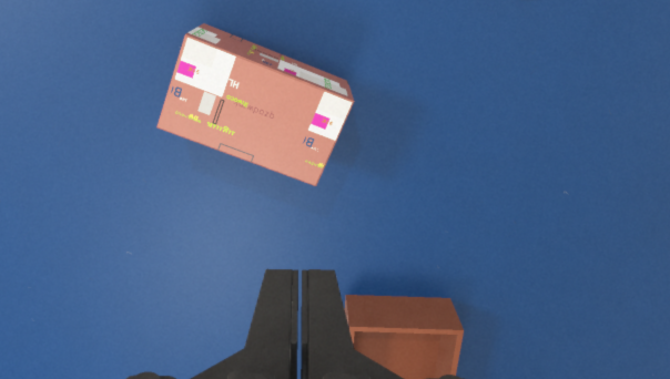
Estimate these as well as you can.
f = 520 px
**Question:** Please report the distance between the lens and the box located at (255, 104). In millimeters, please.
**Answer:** It's about 230 millimeters away.

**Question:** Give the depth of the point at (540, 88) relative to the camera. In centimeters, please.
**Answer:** Somewhere near 28.0 centimeters.

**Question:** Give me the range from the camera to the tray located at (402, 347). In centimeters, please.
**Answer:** Depth: 34.3 centimeters.

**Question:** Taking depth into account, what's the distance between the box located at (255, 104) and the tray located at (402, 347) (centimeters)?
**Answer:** Approximately 19.7 centimeters.

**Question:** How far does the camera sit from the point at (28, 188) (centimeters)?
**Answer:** 28.9 centimeters or so.

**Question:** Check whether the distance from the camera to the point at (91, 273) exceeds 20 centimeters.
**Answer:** yes

